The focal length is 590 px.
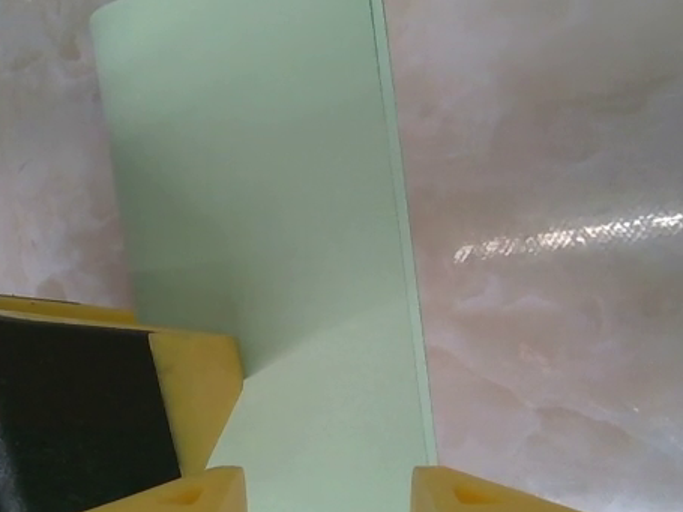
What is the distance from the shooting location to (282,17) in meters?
0.17

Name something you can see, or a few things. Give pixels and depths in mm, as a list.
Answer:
- flat paper [266,159]: 175 mm

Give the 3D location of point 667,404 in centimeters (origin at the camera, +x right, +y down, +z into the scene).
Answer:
(6.7, 3.1, 12.2)

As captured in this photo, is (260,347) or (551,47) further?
(260,347)

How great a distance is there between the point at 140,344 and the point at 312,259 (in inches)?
2.32

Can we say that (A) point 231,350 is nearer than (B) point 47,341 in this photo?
No

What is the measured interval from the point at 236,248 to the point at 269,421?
0.182ft

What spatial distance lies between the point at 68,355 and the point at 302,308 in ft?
0.24

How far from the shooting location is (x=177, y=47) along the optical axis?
190mm

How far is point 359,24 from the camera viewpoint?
15.4 cm

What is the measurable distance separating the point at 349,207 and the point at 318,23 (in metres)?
0.05

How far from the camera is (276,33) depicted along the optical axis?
0.553 ft

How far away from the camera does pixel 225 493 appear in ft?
0.26

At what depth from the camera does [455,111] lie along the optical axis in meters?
0.14

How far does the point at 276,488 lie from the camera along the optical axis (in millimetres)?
187

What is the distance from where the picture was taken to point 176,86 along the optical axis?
0.19 m

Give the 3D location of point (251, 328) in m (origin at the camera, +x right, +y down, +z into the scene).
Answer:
(-0.029, 0.023, 0.186)

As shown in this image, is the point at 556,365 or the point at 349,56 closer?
the point at 556,365
